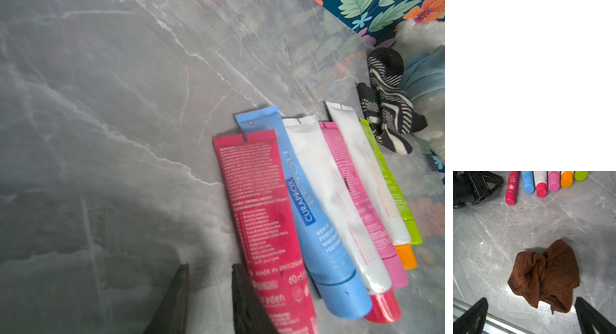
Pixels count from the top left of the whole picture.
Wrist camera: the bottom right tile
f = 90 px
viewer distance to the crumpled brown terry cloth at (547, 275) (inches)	8.3
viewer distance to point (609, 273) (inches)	7.9
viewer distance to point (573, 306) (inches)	8.4
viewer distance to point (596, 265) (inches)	8.1
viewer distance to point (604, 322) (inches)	2.6
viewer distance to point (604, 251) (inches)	8.1
